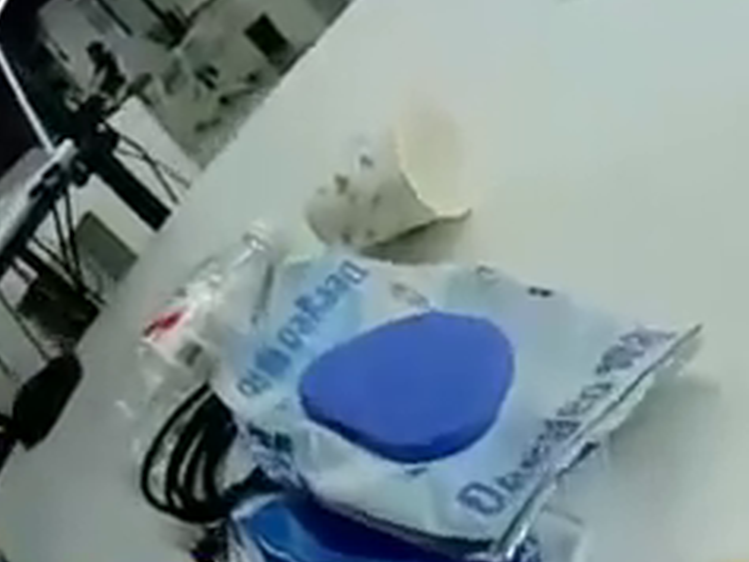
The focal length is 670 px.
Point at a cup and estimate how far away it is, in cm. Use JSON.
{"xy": [399, 181], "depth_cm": 33.2}
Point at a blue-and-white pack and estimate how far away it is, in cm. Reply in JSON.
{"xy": [428, 396], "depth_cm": 23.6}
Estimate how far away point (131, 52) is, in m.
4.553
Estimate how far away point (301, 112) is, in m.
0.685
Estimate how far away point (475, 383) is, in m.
0.232
